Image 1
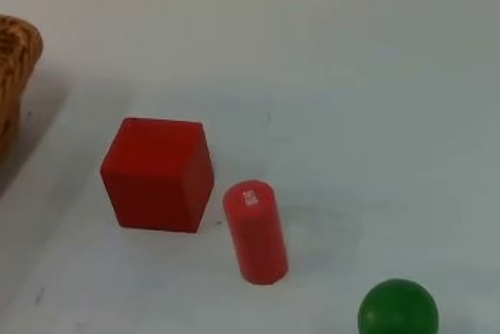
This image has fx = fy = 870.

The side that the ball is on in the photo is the right.
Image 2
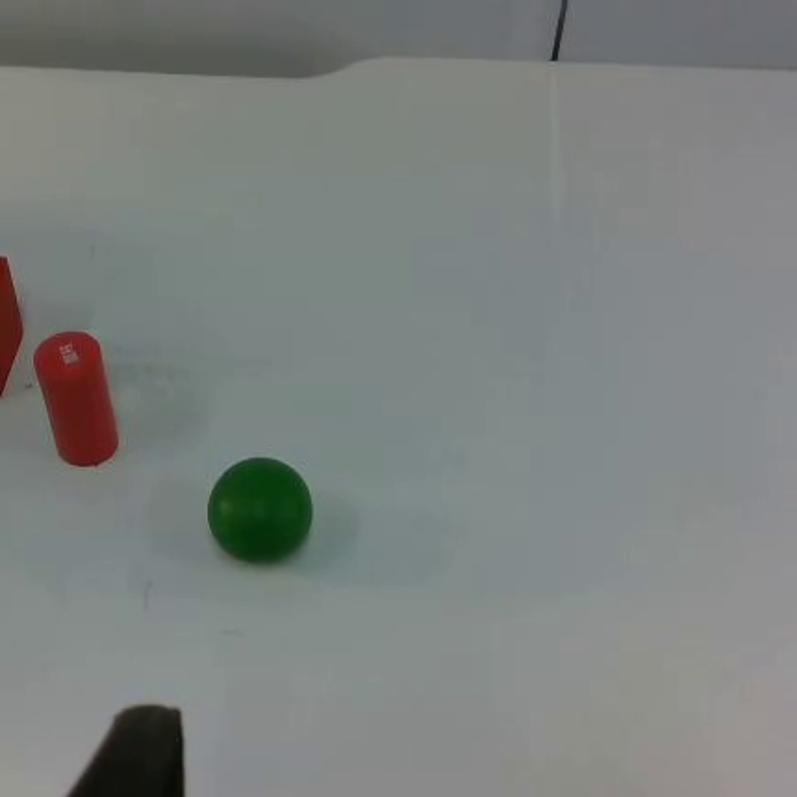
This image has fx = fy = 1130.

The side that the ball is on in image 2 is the left.
